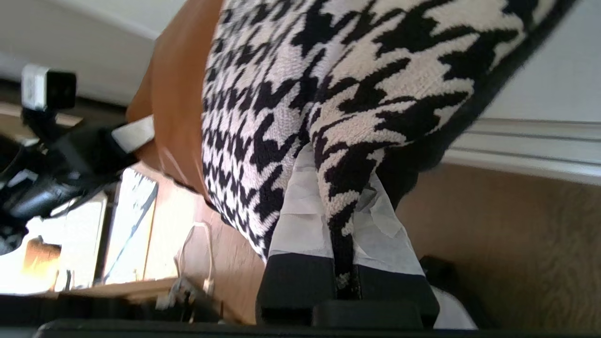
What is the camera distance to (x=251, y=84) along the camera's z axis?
0.16 metres

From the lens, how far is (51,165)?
0.957ft

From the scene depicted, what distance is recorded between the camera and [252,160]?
15.3cm

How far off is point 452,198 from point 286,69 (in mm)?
791

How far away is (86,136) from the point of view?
290mm

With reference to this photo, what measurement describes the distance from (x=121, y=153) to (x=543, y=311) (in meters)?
0.82

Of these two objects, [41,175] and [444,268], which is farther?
[444,268]

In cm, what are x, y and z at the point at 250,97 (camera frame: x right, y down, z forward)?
(-2.7, -3.8, 15.9)

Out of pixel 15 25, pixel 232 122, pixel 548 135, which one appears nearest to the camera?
pixel 232 122

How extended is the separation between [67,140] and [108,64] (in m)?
0.30

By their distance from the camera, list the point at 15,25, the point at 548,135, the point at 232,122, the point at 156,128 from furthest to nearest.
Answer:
the point at 548,135
the point at 15,25
the point at 156,128
the point at 232,122

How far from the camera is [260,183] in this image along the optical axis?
0.15 m

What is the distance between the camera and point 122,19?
502mm

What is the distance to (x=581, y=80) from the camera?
1.909 feet

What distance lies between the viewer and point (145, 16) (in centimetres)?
51.9

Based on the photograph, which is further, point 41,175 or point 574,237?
point 574,237

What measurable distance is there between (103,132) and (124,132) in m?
0.02

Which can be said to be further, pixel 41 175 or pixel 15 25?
pixel 15 25

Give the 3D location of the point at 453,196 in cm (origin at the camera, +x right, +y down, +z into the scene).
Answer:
(40.4, 7.3, 80.2)

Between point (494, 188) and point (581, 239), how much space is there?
7.36 inches

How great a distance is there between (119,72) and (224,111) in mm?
455

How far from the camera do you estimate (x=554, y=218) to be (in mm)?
641

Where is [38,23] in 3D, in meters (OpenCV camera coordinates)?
(-0.388, -0.216, 0.439)
